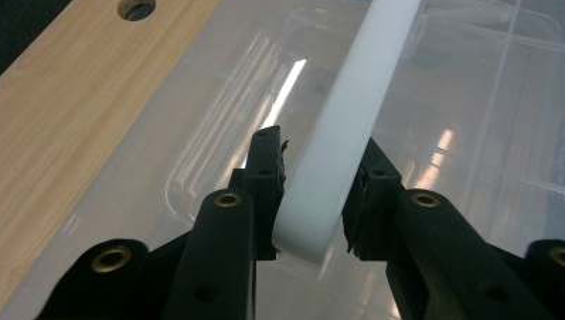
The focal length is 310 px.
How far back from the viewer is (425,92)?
13.27 inches

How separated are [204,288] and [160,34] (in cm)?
39.4

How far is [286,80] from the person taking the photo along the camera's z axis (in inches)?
13.72

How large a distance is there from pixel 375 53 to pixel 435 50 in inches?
12.38

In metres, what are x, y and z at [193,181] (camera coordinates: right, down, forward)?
(-0.089, 0.022, 0.310)

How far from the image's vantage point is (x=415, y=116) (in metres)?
0.327

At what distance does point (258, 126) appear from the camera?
32.9 centimetres

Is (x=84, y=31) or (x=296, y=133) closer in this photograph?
(x=296, y=133)

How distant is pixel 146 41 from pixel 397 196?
0.383m

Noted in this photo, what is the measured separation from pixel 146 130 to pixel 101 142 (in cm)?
4.9

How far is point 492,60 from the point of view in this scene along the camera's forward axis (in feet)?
1.146

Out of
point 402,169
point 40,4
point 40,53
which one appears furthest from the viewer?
point 40,4

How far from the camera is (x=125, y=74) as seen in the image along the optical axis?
0.358 metres

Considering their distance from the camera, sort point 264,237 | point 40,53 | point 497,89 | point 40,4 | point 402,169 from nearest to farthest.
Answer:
1. point 264,237
2. point 402,169
3. point 497,89
4. point 40,53
5. point 40,4

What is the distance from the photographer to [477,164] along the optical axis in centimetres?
30.6

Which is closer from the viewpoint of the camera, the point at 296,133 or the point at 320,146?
the point at 320,146

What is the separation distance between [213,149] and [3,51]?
138.6 centimetres

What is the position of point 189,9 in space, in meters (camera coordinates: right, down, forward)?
(-0.119, -0.192, 0.390)

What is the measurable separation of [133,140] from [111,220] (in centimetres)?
8.4

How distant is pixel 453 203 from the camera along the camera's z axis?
29.4cm

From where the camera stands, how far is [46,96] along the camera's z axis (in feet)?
1.152

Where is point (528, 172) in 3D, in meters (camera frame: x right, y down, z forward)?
(0.248, 0.012, 0.303)

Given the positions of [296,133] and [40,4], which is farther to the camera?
[40,4]
